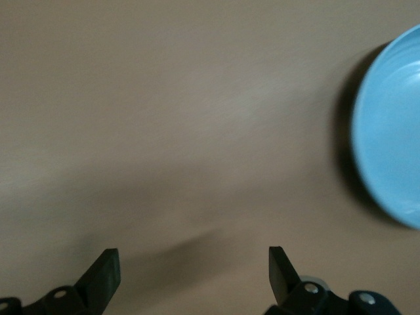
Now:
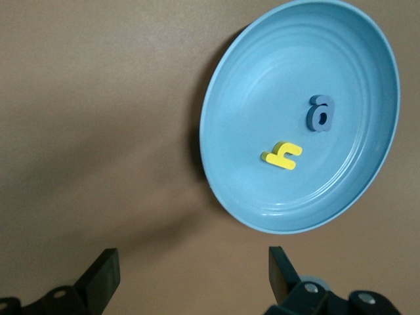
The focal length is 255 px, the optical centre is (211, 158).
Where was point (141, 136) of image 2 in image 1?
[298, 115]
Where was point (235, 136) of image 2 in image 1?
[373, 128]
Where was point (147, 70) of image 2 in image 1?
[310, 66]
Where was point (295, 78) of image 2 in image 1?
out of view
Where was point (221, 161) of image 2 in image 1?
[361, 145]
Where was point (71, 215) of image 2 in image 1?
[233, 170]
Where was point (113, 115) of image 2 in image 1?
[281, 95]
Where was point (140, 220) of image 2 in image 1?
[284, 188]
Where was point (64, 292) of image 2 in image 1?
on the gripper
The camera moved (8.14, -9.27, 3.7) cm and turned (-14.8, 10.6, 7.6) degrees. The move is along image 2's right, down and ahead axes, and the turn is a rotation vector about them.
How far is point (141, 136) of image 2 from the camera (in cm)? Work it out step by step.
Match in image 1: (298, 115)
Lens distortion: small
With the camera's turn undone = (298, 115) rotated by (14.8, -10.6, -7.6) degrees = (242, 37)
Shift in x = 242 - 141 = 101 px
Pixels from centre = 242 - 211 = 31 px
Depth = (focal length × move right - pixels from centre × move ahead) / shift = (255 × 8.14 - 31 × 3.7) / 101 = (2075.7 - 114.7) / 101 = 1961 / 101 = 19.4 cm
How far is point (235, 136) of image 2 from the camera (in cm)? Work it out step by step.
Match in image 1: (373, 128)
Lens distortion: small
With the camera's turn undone = (373, 128) rotated by (14.8, -10.6, -7.6) degrees = (313, 45)
Shift in y = 45 - 136 = -91 px
Pixels from centre = 45 - 158 = -113 px
Depth = (focal length × move down - pixels from centre × move ahead) / shift = (255 × (-9.27) - (-113) × 3.7) / (-91) = (-2363.85 - (-418.1)) / (-91) = -1945.75 / (-91) = 21.4 cm
